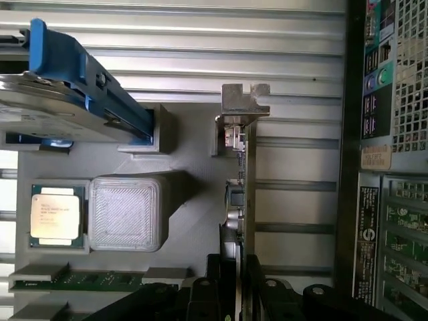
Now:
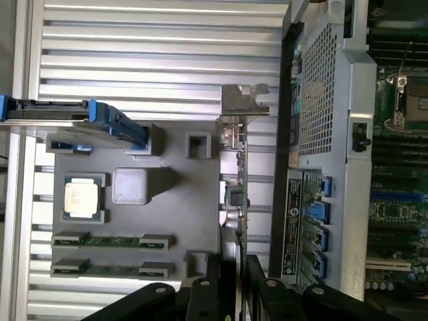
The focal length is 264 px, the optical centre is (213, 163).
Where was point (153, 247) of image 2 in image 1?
hidden
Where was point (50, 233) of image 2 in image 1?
[12, 266]
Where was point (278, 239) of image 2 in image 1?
[345, 272]
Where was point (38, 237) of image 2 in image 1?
out of view
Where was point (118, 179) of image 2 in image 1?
[102, 201]
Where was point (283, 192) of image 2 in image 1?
[354, 205]
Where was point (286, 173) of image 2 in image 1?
[357, 178]
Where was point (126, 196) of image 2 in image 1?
[118, 236]
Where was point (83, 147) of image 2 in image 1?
[60, 142]
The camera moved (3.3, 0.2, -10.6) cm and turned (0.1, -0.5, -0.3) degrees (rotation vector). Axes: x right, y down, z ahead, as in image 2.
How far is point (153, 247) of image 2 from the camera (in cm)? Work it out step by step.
Same point in image 1: hidden, so can't triangulate
Depth ≈ 32.2 cm
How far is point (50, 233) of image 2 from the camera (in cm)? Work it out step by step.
Same point in image 1: (12, 266)
Lens distortion: small
Corrected for the turn = (12, 266) rotated by (-0.1, 0.5, 0.3) degrees = (15, 265)
Parallax in x = 15 - 50 = -35 px
Pixels from centre = 15 - 213 = -198 px
Depth = (focal length × move right - pixels from centre × move ahead) / parallax = (264 × 3.3 - (-198) × (-10.6)) / (-35) = (871.2 - 2098.8) / (-35) = -1227.6 / (-35) = 35.1 cm
